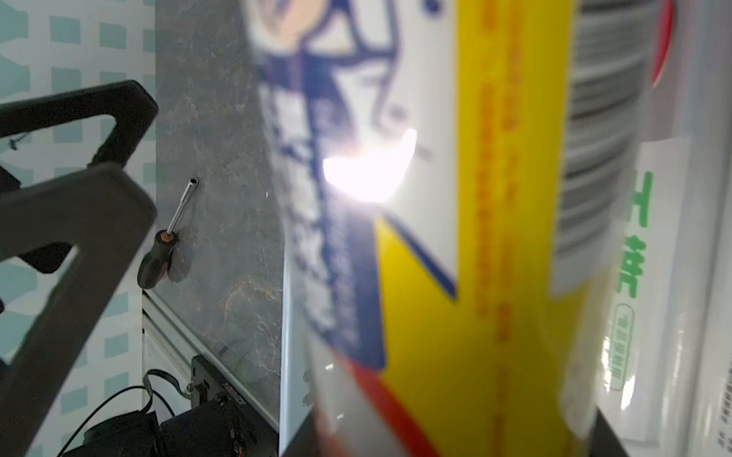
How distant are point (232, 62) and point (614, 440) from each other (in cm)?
48.0

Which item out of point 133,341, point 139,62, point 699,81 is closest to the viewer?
point 699,81

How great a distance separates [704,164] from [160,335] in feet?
2.42

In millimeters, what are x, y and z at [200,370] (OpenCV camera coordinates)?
(-186, 150, 606)

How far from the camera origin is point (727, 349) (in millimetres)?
136

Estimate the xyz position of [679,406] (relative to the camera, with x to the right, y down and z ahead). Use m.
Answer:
(0.112, 0.059, 0.153)

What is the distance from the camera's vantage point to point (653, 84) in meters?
0.14

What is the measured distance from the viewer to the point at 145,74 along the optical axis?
0.70 metres

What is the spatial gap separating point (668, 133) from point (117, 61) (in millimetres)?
724

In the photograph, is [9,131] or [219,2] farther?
[219,2]

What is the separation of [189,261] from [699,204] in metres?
0.59

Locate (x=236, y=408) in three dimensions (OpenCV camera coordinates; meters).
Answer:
(-0.128, 0.171, 0.538)

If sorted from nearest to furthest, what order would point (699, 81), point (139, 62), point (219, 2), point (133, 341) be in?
point (699, 81), point (219, 2), point (139, 62), point (133, 341)

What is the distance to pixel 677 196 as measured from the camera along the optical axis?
138 millimetres

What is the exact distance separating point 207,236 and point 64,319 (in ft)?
1.53

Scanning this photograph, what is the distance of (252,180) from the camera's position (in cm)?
47.4

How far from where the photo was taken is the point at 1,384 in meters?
0.12

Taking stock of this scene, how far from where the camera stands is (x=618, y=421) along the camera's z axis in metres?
0.17

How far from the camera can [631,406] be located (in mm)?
164

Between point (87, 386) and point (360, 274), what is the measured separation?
2.766 ft

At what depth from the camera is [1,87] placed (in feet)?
2.03

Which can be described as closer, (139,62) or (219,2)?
(219,2)

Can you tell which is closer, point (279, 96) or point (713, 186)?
point (279, 96)
